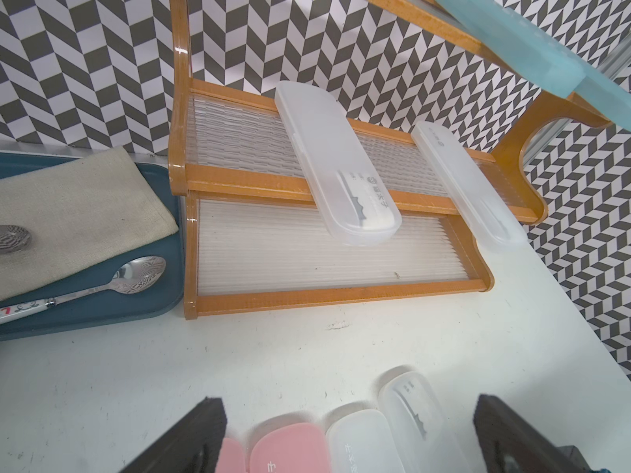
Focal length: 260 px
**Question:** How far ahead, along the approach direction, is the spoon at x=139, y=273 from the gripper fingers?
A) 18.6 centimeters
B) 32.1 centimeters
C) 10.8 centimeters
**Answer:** A

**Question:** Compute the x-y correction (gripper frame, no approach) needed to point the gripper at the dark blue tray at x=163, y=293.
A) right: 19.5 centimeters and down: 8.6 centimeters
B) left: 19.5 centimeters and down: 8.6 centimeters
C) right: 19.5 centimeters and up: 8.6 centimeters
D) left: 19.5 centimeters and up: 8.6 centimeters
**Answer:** B

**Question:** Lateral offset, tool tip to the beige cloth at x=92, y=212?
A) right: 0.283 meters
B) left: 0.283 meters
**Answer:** B

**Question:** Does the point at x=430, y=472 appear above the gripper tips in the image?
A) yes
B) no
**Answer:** B

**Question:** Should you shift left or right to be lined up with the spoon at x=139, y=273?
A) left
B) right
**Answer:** A

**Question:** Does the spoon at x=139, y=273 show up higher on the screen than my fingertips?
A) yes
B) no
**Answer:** A

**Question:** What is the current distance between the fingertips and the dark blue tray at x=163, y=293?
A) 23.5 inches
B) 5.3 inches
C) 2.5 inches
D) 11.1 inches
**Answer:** D

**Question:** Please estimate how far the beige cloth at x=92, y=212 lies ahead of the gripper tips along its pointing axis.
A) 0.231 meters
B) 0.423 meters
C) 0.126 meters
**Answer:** A

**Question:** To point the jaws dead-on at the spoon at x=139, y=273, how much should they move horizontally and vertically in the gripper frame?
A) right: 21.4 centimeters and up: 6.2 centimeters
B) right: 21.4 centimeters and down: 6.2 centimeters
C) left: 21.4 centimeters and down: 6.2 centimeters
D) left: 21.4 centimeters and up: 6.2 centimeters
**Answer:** C

